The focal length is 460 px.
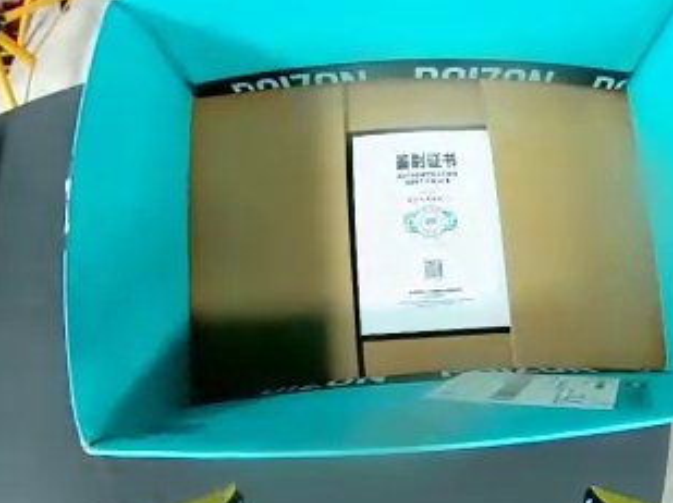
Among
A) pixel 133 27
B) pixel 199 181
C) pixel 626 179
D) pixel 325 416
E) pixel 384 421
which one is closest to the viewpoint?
pixel 384 421

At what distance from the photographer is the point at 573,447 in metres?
0.301

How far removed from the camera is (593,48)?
0.299 m

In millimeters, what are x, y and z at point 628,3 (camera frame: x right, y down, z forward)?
(191, -191, 242)

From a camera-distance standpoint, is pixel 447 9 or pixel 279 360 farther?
pixel 279 360

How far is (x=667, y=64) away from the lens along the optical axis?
0.259m

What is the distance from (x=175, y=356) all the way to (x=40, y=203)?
0.267 m

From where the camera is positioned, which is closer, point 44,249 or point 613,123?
point 613,123

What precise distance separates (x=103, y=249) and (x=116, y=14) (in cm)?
16.4

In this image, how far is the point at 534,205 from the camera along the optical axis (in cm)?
33.3

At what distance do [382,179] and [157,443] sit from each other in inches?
9.78

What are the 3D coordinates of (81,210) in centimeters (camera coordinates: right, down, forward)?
(-14.9, -3.0, 23.7)

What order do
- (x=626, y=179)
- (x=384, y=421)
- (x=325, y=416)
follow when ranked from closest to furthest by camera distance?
(x=384, y=421), (x=325, y=416), (x=626, y=179)

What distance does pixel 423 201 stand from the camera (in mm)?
350

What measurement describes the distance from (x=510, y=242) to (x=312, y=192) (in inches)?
6.28

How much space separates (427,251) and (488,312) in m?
0.065

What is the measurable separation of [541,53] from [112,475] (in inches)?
20.72

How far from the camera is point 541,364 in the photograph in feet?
1.018

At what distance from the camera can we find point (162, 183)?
0.336 metres

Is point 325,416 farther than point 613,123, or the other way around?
point 613,123

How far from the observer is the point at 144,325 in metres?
0.290

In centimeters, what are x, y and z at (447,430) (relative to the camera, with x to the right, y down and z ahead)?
(4.9, 8.0, 19.0)

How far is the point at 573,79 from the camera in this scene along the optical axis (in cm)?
33.5
